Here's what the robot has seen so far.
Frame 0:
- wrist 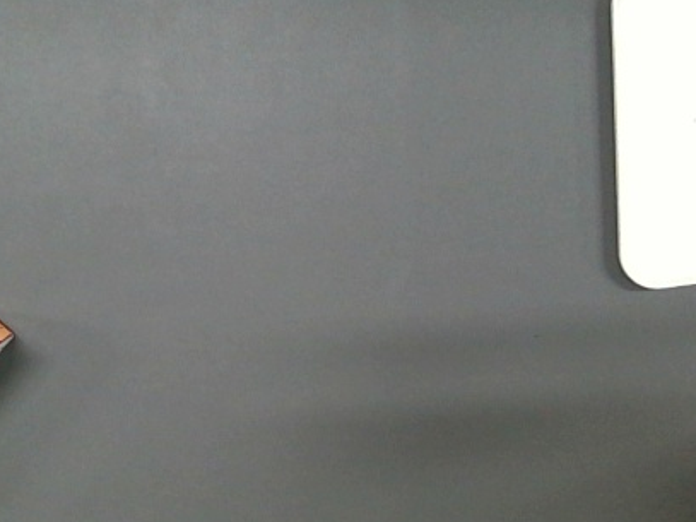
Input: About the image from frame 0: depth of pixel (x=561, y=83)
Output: 57.7 centimeters
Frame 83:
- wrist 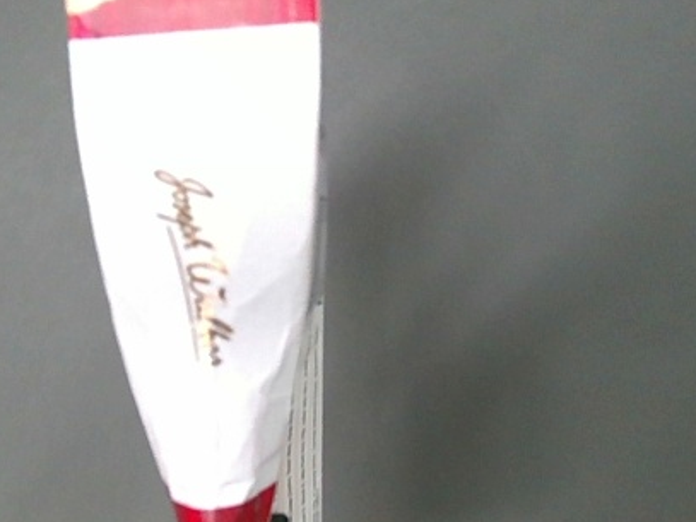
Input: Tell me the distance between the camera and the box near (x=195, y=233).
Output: 10.6 centimeters
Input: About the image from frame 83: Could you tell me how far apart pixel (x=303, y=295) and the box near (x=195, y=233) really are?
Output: 2.1 centimeters
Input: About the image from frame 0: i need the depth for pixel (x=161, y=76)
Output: 55.8 centimeters
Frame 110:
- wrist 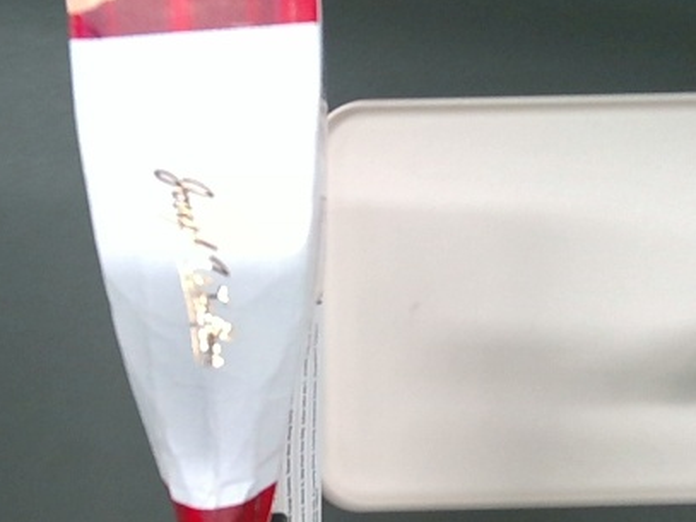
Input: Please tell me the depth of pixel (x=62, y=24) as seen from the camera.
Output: 41.2 centimeters
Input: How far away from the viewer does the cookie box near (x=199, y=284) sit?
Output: 10.6 centimeters
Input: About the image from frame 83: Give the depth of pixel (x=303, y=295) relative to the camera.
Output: 11.4 centimeters
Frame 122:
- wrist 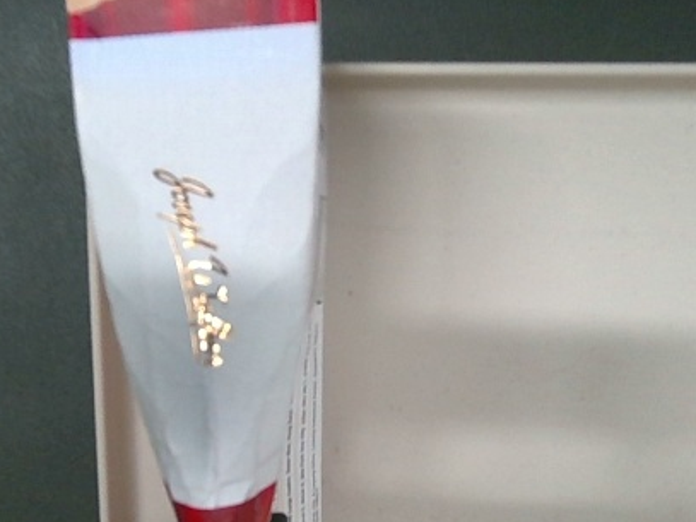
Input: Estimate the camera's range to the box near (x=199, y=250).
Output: 10.0 centimeters
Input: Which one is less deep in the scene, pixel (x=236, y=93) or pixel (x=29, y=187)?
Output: pixel (x=236, y=93)
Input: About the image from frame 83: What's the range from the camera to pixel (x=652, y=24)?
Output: 37.6 centimeters
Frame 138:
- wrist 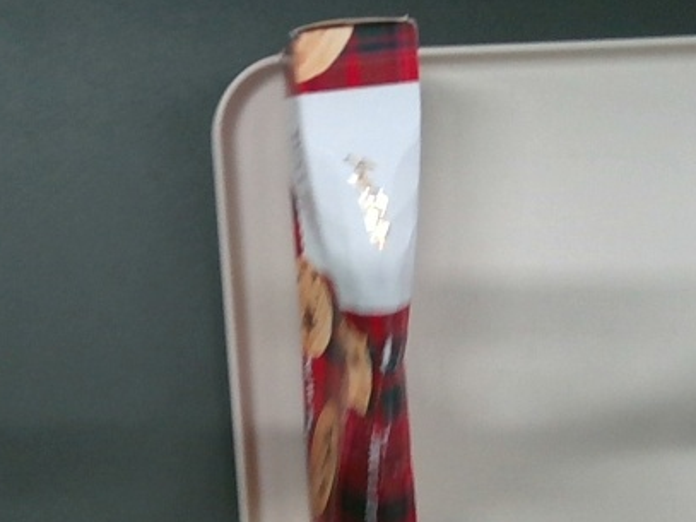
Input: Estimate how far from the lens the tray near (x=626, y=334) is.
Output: 33.6 centimeters
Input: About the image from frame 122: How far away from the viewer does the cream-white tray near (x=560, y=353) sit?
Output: 21.8 centimeters
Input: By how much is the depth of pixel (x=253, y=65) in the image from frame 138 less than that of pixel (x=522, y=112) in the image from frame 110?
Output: 14.5 centimeters
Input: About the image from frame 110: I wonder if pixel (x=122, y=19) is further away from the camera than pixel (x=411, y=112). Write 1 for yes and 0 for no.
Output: 0
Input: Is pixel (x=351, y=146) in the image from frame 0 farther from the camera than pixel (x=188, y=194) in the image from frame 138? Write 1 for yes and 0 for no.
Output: 1
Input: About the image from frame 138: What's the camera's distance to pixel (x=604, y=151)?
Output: 32.3 centimeters
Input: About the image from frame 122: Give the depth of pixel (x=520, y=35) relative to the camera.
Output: 21.3 centimeters
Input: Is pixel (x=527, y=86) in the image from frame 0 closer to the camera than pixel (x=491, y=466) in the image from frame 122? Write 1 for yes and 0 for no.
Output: 0
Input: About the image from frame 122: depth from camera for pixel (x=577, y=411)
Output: 22.0 centimeters
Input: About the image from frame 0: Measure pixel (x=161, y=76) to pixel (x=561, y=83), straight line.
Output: 33.1 centimeters
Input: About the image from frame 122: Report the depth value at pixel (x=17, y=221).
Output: 20.5 centimeters
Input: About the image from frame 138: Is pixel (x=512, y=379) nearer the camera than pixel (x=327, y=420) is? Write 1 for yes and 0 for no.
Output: 0
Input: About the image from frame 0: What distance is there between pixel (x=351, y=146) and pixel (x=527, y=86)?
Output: 15.2 centimeters
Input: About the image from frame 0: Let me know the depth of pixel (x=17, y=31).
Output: 54.6 centimeters
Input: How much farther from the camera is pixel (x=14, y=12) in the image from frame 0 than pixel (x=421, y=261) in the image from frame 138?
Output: 22.4 centimeters
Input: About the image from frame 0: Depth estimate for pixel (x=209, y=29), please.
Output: 55.5 centimeters
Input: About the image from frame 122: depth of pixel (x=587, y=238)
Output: 21.7 centimeters
